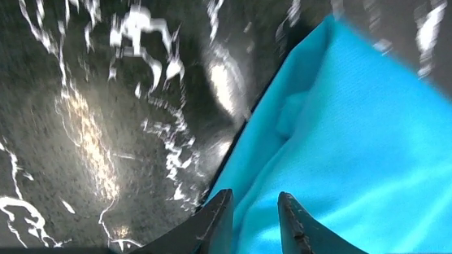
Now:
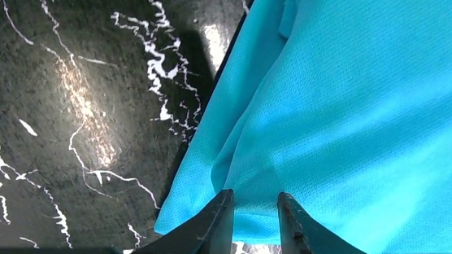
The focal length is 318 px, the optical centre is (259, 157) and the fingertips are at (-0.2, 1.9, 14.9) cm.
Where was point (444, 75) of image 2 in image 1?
[409, 174]
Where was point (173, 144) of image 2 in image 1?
[184, 218]
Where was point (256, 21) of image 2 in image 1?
[258, 121]
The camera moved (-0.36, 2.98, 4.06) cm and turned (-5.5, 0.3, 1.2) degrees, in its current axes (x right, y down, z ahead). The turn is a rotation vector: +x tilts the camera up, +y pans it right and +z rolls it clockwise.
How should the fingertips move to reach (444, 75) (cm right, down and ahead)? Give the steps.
Match in image 1: (409, 174)
Lens distortion: small
Without the rotation = (409, 174) rotated by (5.5, -0.3, -1.2) degrees = (407, 140)
Disparity in y = 140 - 75 = 65 px
Pixels from centre = 140 - 157 = -17 px
Depth = (focal length × move down - pixels from centre × move ahead) / disparity = (318 × 2.98 - (-17) × 4.06) / 65 = (947.64 - (-69.02)) / 65 = 1016.66 / 65 = 15.6 cm
Right of the camera = (x - centre x) × depth / focal length = (444 - 259) × 15.6 / 318 = 9.1 cm
Down from the camera = (y - centre y) × depth / focal length = (75 - 157) × 15.6 / 318 = -4.0 cm
Offset = (right, down, depth) - fingertips = (9.1, -4.0, 15.6) - (-0.2, 1.9, 14.9) = (9.3, -5.9, 0.7) cm
Between the fingers? no
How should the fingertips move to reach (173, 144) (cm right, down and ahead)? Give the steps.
Match in image 1: (184, 218)
Lens distortion: small
Without the rotation = (184, 218) rotated by (5.5, -0.3, -1.2) degrees = (184, 188)
Disparity in y = 188 - 144 = 44 px
Pixels from centre = 188 - 157 = 31 px
Depth = (focal length × move down - pixels from centre × move ahead) / disparity = (318 × 2.98 - 31 × 4.06) / 44 = (947.64 - 125.86) / 44 = 821.78 / 44 = 18.7 cm
Right of the camera = (x - centre x) × depth / focal length = (173 - 259) × 18.7 / 318 = -5.1 cm
Down from the camera = (y - centre y) × depth / focal length = (144 - 157) × 18.7 / 318 = -0.8 cm
Offset = (right, down, depth) - fingertips = (-5.1, -0.8, 18.7) - (-0.2, 1.9, 14.9) = (-4.9, -2.7, 3.8) cm
Between the fingers? no
